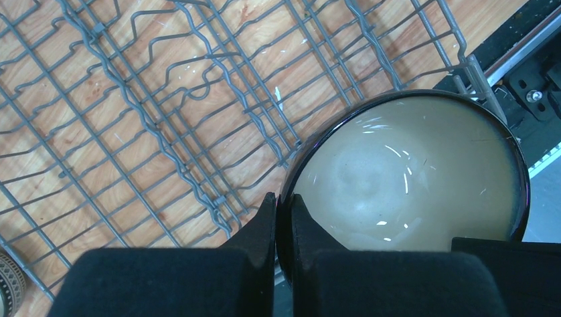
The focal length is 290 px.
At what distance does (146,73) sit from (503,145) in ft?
1.108

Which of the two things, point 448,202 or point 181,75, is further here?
point 181,75

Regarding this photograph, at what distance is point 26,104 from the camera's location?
343mm

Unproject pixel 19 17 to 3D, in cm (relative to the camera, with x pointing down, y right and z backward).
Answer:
(-15.6, -28.7, -32.2)

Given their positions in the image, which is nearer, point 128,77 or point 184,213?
point 128,77

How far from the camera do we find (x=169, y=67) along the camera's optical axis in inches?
12.86

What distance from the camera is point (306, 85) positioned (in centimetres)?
32.5

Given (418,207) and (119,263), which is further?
(418,207)

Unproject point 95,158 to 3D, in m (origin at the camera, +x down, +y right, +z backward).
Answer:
(0.000, -0.226, -0.353)

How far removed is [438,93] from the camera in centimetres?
13.1

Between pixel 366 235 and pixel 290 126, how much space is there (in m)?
0.179

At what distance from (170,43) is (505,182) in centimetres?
33.0

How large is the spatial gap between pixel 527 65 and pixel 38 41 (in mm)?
538

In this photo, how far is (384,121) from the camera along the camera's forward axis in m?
0.159

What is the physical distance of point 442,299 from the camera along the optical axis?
0.099 feet

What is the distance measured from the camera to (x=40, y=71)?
0.335m

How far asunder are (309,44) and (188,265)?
31.9cm

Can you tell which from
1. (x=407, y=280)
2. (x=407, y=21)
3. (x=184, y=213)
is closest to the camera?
(x=407, y=280)

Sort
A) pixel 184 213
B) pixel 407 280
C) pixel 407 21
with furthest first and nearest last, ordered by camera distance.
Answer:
1. pixel 184 213
2. pixel 407 21
3. pixel 407 280

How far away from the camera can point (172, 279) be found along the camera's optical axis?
3.2 centimetres

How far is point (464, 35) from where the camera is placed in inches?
12.19

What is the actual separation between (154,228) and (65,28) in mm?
251

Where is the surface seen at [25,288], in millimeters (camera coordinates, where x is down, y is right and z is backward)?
(163, -320, -363)
